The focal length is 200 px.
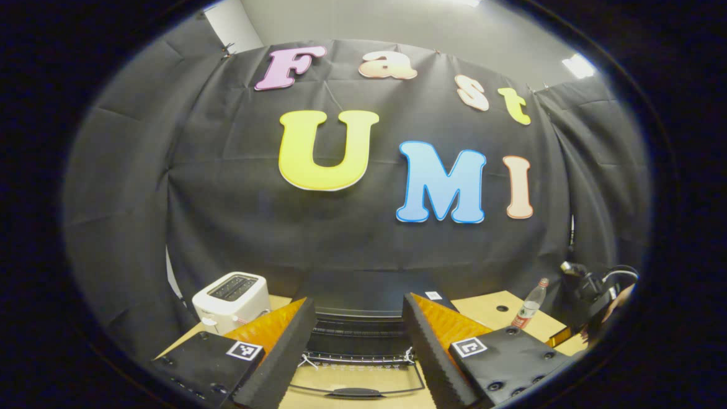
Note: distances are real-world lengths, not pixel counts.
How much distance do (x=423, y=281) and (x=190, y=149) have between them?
3.289 ft

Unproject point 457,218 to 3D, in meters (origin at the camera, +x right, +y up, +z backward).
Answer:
(0.336, -0.053, -0.651)

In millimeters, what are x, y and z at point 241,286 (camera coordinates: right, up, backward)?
(-312, -239, -399)

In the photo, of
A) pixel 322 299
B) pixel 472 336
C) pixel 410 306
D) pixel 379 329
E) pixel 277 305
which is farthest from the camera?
pixel 277 305

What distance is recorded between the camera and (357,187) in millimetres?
625

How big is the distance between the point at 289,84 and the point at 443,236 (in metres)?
0.897

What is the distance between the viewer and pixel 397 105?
0.649m

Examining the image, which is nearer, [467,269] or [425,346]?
[425,346]

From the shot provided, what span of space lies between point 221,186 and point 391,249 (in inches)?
25.56

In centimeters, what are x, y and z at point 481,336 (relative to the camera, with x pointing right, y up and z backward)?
(6.0, -7.4, -6.4)

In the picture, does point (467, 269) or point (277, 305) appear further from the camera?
point (467, 269)

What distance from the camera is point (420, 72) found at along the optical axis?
0.662m

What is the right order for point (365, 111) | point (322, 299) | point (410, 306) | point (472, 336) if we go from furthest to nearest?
point (365, 111) → point (322, 299) → point (410, 306) → point (472, 336)

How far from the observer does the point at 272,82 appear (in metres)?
0.629

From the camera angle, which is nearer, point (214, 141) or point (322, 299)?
point (322, 299)

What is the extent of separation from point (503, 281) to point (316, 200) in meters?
0.881

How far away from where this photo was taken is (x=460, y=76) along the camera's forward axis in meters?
0.677

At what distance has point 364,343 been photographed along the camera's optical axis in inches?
15.35

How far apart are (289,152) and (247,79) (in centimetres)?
52.3

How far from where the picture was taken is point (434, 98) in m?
0.661

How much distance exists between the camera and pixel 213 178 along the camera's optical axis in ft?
1.880

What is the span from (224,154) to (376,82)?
2.201 ft

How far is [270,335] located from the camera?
0.078 metres
